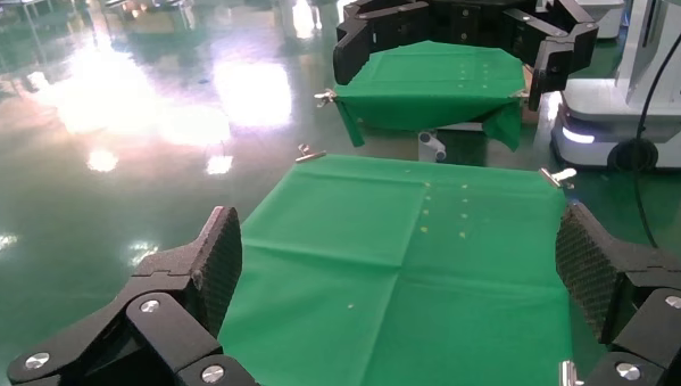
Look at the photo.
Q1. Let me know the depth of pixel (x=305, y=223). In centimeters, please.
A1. 82.4 cm

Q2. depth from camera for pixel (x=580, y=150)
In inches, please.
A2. 67.0 in

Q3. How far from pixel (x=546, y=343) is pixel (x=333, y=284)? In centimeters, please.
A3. 29.3 cm

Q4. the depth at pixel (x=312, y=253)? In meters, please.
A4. 0.762 m

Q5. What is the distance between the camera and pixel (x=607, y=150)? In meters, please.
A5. 1.677 m

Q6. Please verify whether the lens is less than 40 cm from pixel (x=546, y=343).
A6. No

